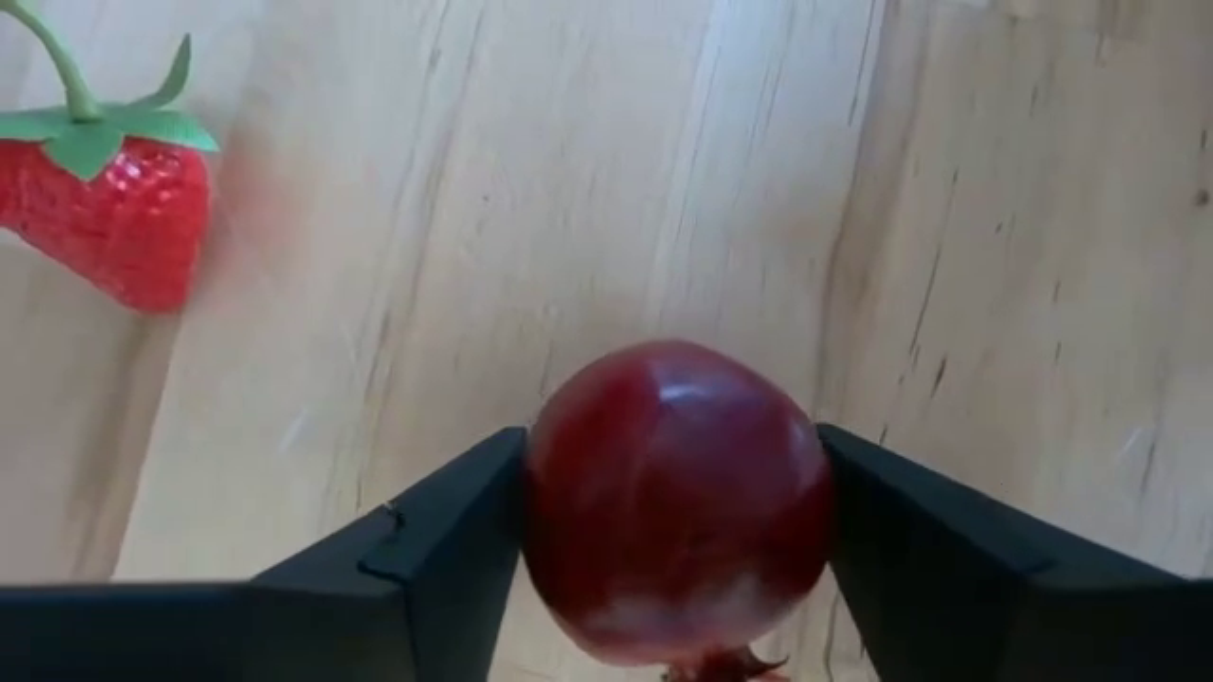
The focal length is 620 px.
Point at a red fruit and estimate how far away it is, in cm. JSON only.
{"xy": [679, 489], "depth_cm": 7.9}
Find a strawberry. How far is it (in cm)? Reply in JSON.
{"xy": [103, 163], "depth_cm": 9.3}
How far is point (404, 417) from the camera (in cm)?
11.4
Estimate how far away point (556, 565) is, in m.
0.084
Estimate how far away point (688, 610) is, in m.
0.080
